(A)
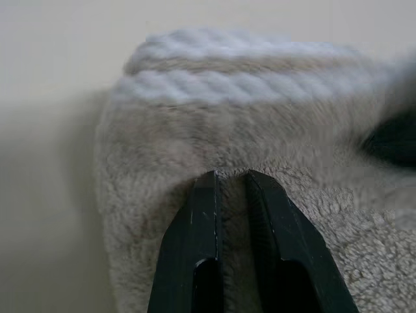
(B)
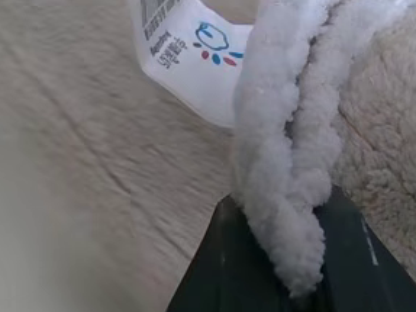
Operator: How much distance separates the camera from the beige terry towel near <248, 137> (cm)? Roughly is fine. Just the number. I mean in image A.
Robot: 10
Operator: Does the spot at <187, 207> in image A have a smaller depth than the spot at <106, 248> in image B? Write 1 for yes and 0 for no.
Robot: 1
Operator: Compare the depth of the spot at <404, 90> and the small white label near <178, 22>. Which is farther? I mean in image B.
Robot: small white label near <178, 22>
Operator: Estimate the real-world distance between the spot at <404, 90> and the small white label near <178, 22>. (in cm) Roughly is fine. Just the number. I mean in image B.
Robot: 5
